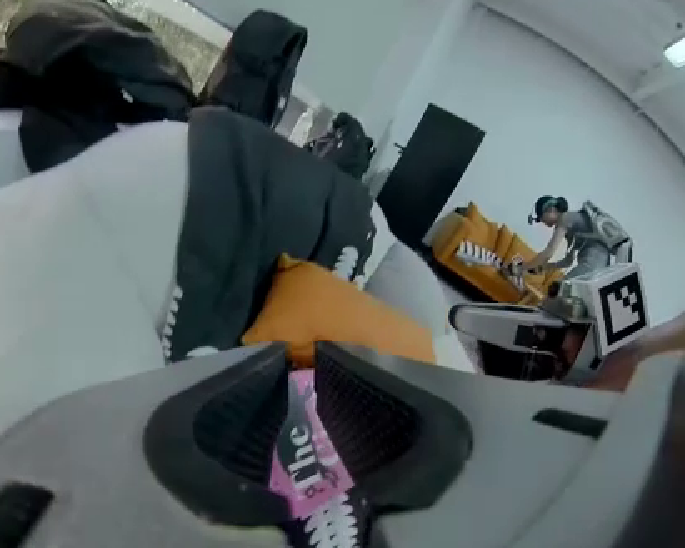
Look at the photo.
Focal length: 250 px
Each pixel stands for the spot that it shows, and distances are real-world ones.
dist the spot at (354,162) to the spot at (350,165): 0.03 m.
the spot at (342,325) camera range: 0.38 m.
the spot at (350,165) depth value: 1.38 m.
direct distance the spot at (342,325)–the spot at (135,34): 0.58 m.
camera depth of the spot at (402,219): 1.75 m.
